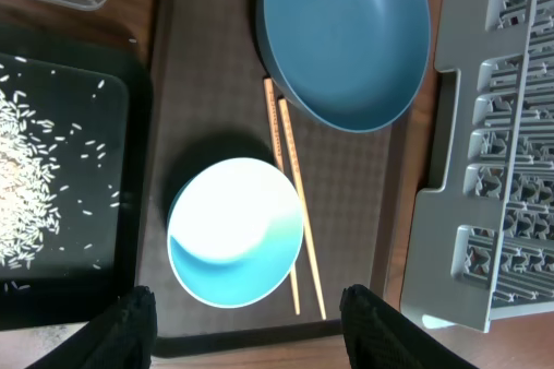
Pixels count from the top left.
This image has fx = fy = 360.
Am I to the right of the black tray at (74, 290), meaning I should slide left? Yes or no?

yes

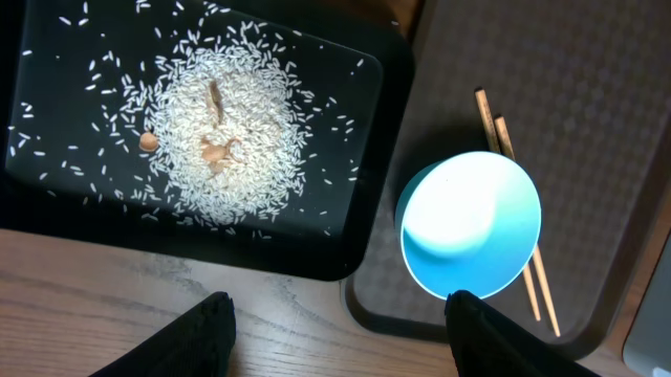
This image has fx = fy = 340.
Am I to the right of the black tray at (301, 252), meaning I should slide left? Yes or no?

yes

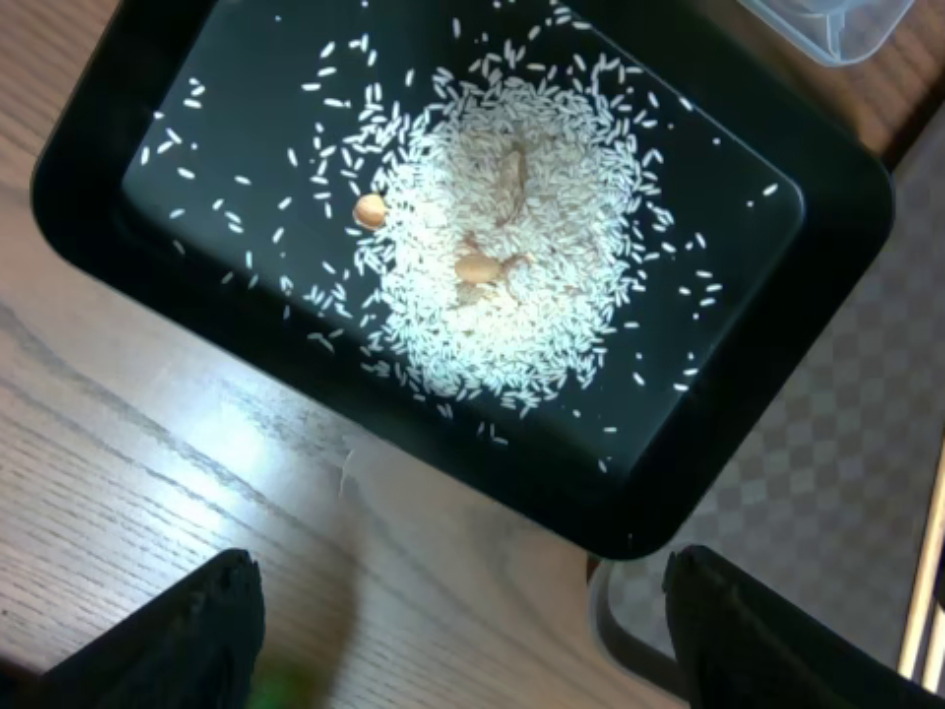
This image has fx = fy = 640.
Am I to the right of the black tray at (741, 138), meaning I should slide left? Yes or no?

no

